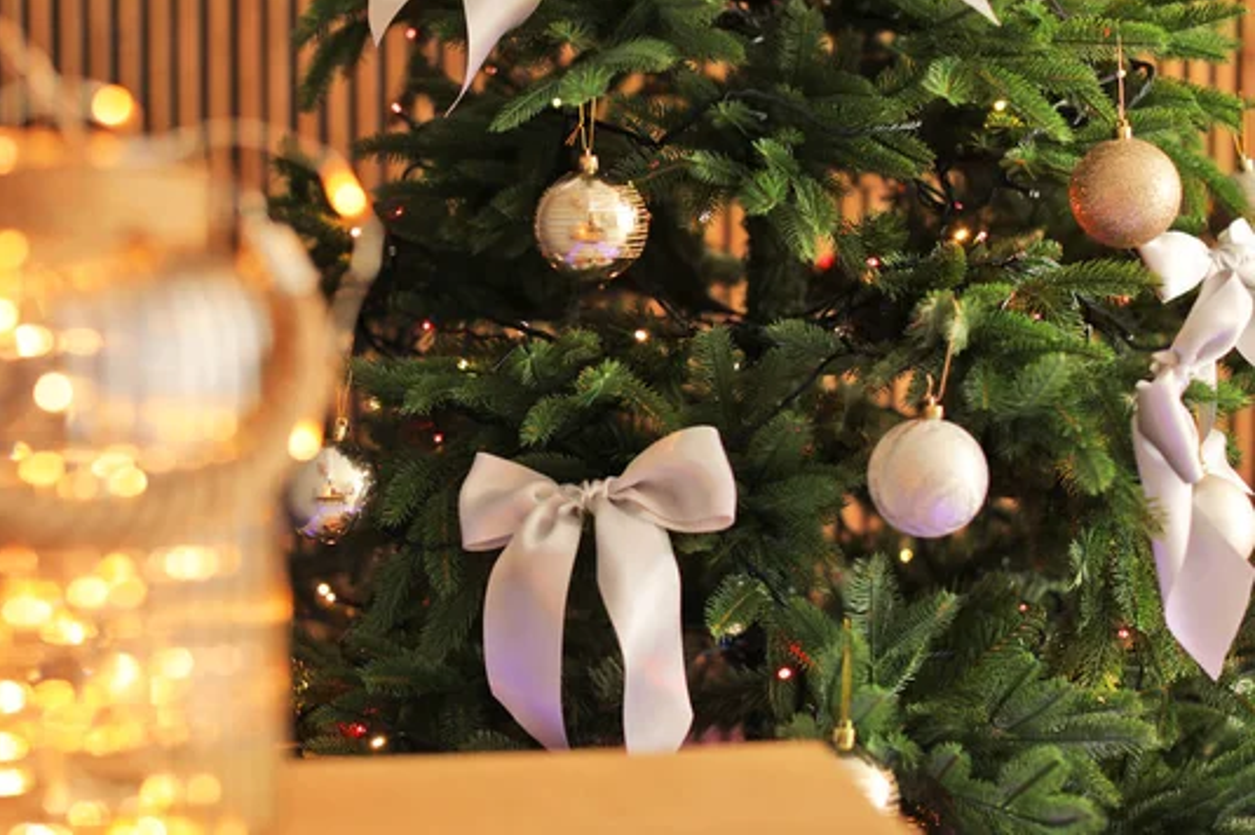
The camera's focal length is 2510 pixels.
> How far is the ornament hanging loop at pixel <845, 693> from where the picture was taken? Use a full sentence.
Along the camera's viewing axis, the ornament hanging loop at pixel <845, 693> is 54.0 inches out.
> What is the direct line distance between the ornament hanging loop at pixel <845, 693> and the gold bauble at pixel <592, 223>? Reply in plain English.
Straight-line distance, the ornament hanging loop at pixel <845, 693> to the gold bauble at pixel <592, 223>: 17.2 inches.
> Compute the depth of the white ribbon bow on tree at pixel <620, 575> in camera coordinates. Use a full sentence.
The range from the camera to the white ribbon bow on tree at pixel <620, 575> is 65.5 inches.
